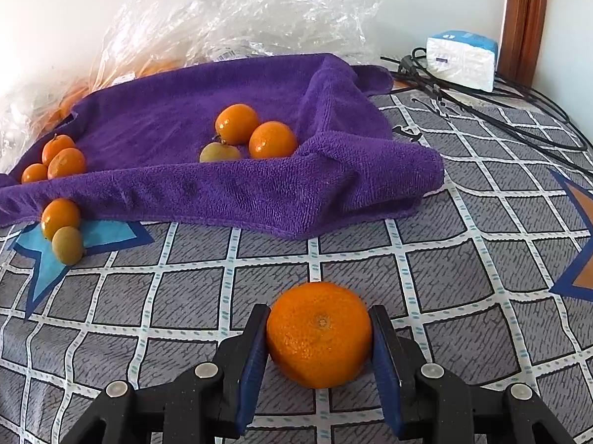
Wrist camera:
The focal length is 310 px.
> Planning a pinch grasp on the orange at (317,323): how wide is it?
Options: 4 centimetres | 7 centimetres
4 centimetres
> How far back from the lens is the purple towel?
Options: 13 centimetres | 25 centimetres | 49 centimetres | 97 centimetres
25 centimetres
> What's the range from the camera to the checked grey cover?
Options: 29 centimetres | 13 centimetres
13 centimetres
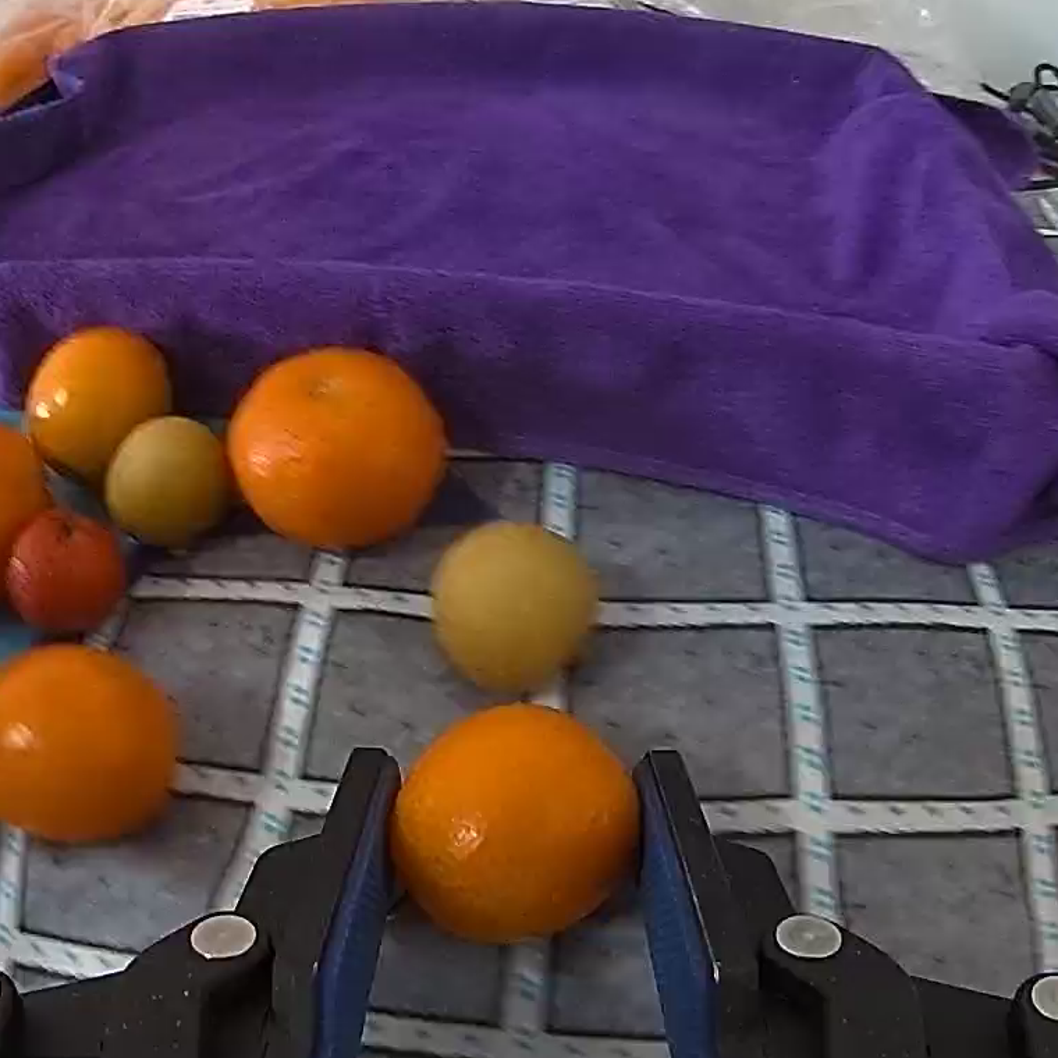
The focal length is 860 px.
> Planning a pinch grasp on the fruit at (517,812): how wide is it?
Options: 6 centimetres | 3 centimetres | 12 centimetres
3 centimetres
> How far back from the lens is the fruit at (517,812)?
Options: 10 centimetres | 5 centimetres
10 centimetres
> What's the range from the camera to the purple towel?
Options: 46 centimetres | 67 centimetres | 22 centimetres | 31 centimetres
22 centimetres
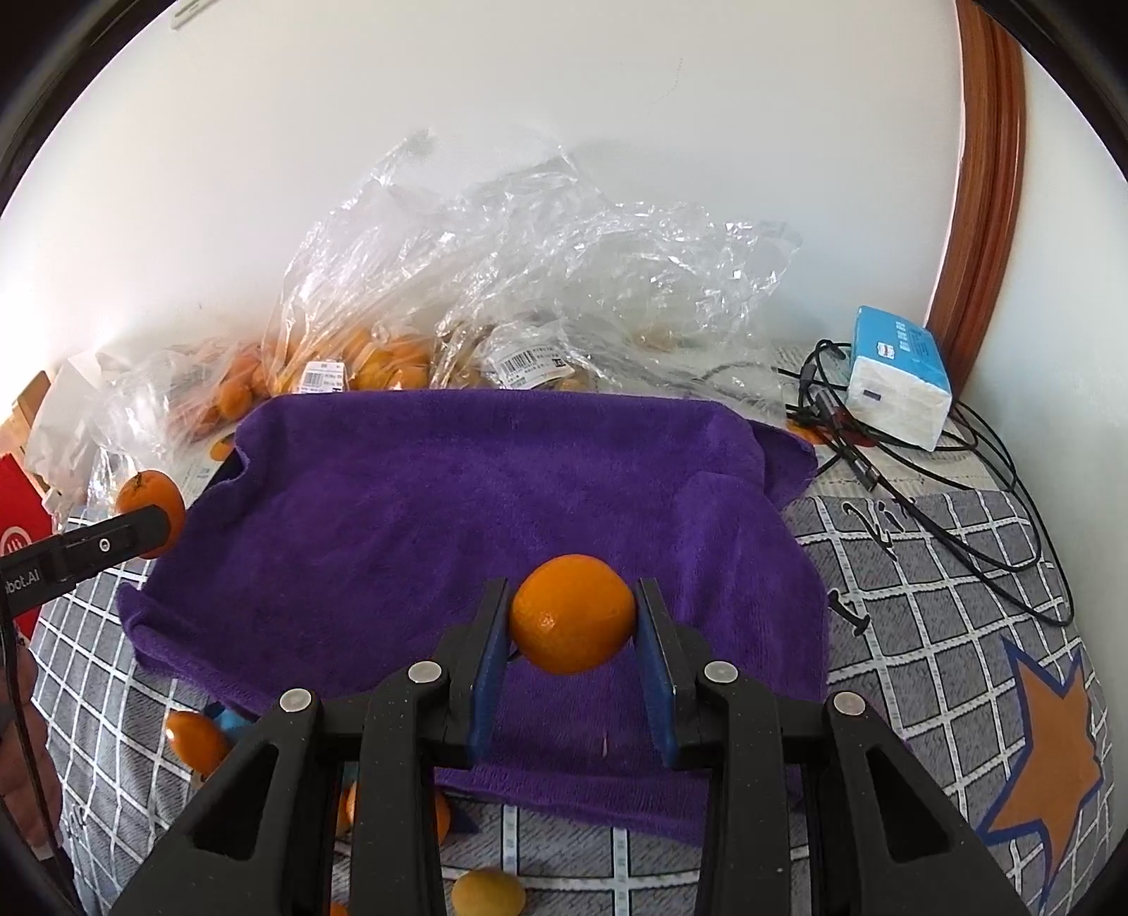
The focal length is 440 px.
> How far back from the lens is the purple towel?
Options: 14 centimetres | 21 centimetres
21 centimetres
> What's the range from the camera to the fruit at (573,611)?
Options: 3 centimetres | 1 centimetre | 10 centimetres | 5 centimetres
10 centimetres
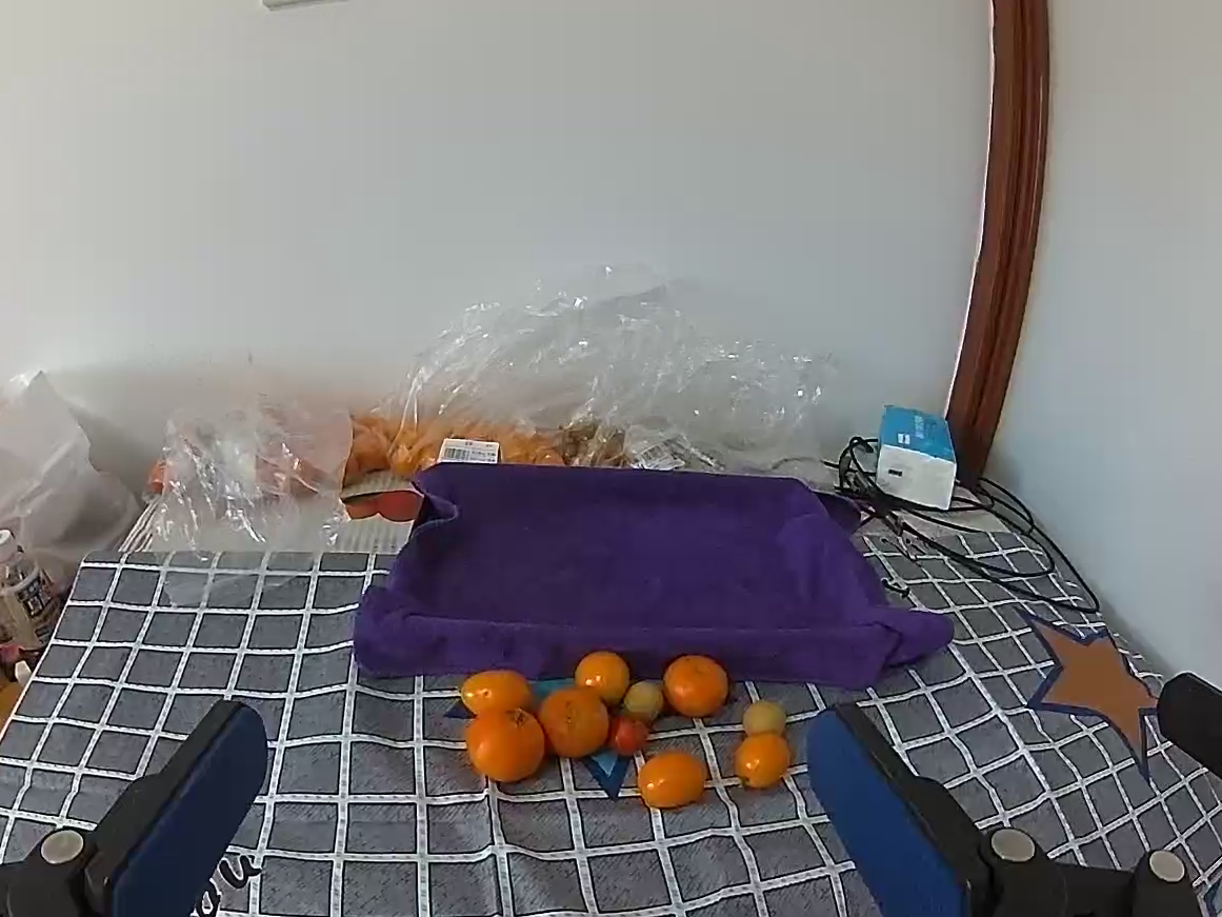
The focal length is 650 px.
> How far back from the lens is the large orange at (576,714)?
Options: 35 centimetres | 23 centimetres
35 centimetres
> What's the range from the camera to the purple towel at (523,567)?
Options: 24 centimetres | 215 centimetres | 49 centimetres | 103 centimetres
49 centimetres
